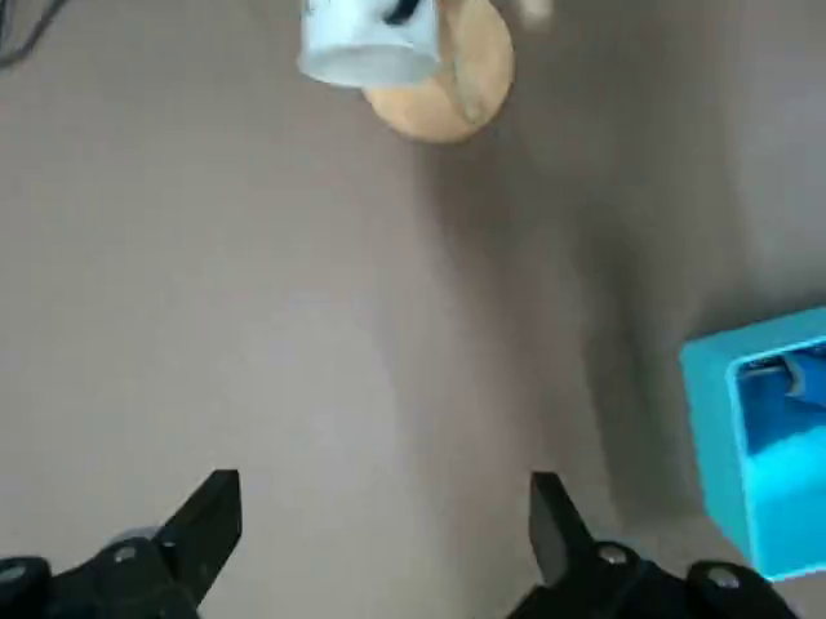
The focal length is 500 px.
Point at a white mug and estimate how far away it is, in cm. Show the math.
Position in the image: (359, 44)
Edge pixels: (302, 43), (438, 43)
Size in pixels = 438 − 302 = 136 px
Physical size ≈ 9.0 cm
Depth = focal length × physical size ÷ size in pixels = 500 × 9.0 ÷ 136 = 33.1 cm
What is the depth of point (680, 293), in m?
0.555
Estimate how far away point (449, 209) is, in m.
0.529
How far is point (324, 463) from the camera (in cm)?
57.1
